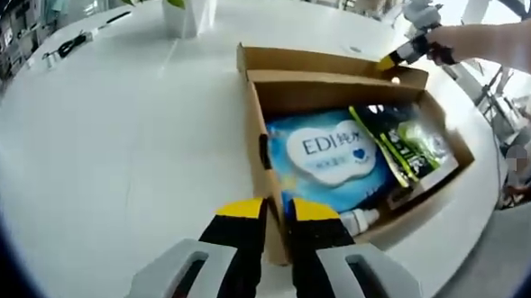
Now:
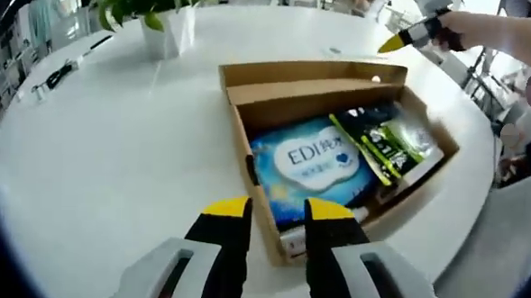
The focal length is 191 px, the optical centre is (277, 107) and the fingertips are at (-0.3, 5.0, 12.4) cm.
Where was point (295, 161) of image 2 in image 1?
[309, 151]
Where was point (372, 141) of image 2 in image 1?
[391, 140]
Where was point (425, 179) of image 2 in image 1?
[441, 186]
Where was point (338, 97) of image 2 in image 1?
[359, 91]
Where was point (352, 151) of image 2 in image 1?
[369, 148]
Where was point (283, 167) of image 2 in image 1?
[296, 156]
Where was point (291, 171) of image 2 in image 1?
[305, 161]
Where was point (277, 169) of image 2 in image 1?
[289, 158]
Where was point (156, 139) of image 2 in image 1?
[164, 116]
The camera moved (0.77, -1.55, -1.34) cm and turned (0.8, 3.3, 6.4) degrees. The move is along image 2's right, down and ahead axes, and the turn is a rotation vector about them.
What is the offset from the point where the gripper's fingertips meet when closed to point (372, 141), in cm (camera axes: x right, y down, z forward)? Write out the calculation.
In image 1: (391, 140)
Lens distortion: too large to triangulate
Estimated depth ≈ 21.5 cm
Right of the camera ≈ 11.9 cm
Down from the camera ≈ 4.3 cm
From the fingertips = (right, down, depth) - fingertips = (11.9, 4.3, 21.5) - (-0.3, 5.0, 12.4) = (12.2, -0.7, 9.1) cm
If I closed now, would that point be between the fingertips? no
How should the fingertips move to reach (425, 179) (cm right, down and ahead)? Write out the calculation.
In image 1: (441, 186)
Lens distortion: too large to triangulate
Estimated depth ≈ 18.3 cm
Right of the camera ≈ 19.7 cm
Down from the camera ≈ 9.6 cm
From the fingertips = (right, down, depth) - fingertips = (19.7, 9.6, 18.3) - (-0.3, 5.0, 12.4) = (20.0, 4.6, 5.9) cm
If I closed now, would that point be between the fingertips? no
